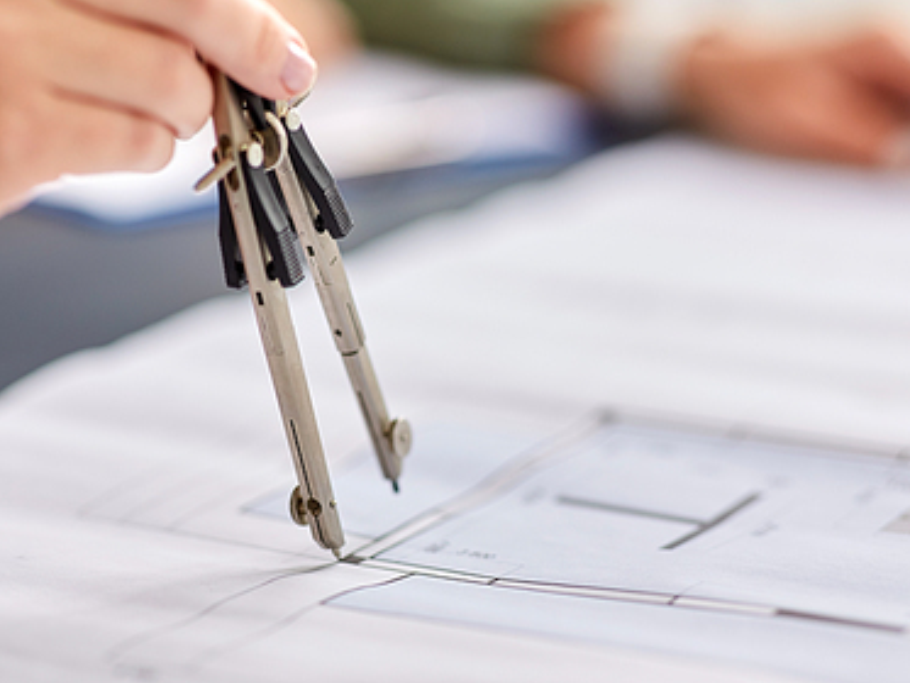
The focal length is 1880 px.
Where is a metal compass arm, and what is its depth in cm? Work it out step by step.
Position in the image: (267, 284)
Edge pixels: (218, 74), (325, 547)
Span in pixels = √((325 - 218)² + (547 - 74)²) = 485 px
Real span ≈ 11.5 cm
Distance from the camera = focal length × real span / span in pixels = 1880 × 11.5 / 485 = 44.6 cm
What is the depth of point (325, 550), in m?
0.478
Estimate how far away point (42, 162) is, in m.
0.460
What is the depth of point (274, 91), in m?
0.448
